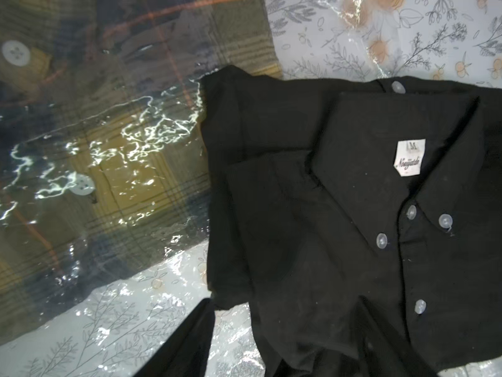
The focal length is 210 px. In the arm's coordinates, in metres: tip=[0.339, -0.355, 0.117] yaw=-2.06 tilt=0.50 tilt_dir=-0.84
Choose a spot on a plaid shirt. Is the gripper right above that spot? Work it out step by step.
Plaid shirt: pixel (74, 163)
Going straight down, the gripper lands at: (273, 284)
Gap right in the image ≈ -0.111 m
Gap up in the image ≈ 0.064 m
Image right, in the arm's axes = (cos(yaw), sin(yaw)) = (cos(-2.06), sin(-2.06)) = (-0.470, -0.883)
Image up, in the arm's axes = (-sin(yaw), cos(yaw)) = (0.883, -0.470)
Move = gap right × image right + gap up × image up = -0.111 × (-0.470, -0.883) + 0.064 × (0.883, -0.470) = (0.109, 0.068) m
Goal = tip + move = (0.339, -0.355) + (0.109, 0.068) = (0.448, -0.287) m
Distance to move = √(0.109² + 0.068²) = 0.128 m
Lined up (within 0.02 m)? 0.128 ≥ 0.02, so no
